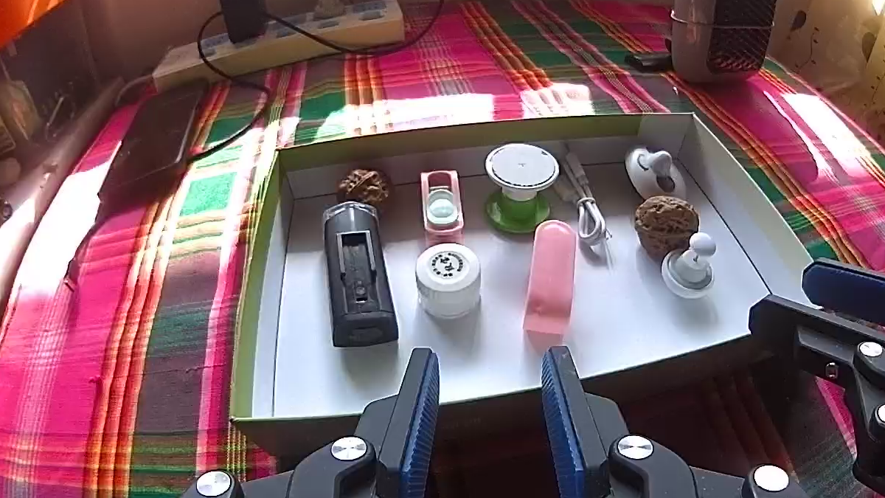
Which one is less deep in the scene, the dark phone or the white round jar? Format: JSON -> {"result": "white round jar"}
Which one is less deep in the scene, the power strip or the smaller pink case? Format: JSON -> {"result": "smaller pink case"}
I need the width of the white round jar. (in millimeters) Format: JSON -> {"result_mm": 26}
Tell me how far into the scene the white-and-green stand sits, measured from the camera. (in millimeters) Format: JSON -> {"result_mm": 202}
How long would a straight line from the dark phone @ (156, 142) to the power strip @ (282, 38) be, in millimeters? Format: JSON -> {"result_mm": 158}
what depth is the shallow white box at
(in millimeters) Format: JSON -> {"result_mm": 227}
